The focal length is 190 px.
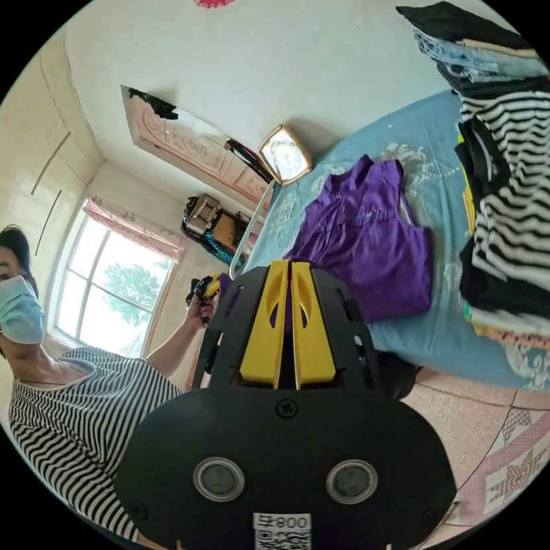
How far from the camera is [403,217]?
0.479 meters

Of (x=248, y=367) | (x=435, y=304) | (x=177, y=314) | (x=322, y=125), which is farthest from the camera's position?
(x=177, y=314)

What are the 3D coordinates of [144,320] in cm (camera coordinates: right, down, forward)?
(-283.4, 99.4, 339.9)

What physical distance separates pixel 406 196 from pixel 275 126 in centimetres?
120.4

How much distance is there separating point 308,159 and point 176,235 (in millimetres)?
3122

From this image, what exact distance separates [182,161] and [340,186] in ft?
8.402

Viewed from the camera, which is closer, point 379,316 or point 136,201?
point 379,316

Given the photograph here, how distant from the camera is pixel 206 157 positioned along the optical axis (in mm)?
2019

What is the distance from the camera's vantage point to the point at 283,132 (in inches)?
44.42

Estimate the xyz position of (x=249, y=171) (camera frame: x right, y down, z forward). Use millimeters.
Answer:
(-322, -1235, 2016)

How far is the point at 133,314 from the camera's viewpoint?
3.303 metres

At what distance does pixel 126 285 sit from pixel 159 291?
79.0 centimetres

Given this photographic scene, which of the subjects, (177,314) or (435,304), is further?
(177,314)

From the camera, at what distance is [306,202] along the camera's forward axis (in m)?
1.116

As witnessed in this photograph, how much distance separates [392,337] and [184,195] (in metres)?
3.833

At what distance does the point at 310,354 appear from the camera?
67 millimetres

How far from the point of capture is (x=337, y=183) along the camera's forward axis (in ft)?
2.764

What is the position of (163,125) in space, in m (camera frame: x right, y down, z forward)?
(-1.385, -1.762, 1.550)

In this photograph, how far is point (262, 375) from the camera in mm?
62

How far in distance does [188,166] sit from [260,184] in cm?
120.6

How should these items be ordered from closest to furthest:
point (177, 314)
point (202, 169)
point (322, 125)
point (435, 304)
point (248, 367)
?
point (248, 367), point (435, 304), point (322, 125), point (202, 169), point (177, 314)

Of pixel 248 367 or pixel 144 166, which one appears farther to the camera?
pixel 144 166

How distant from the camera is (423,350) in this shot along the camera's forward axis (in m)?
0.321
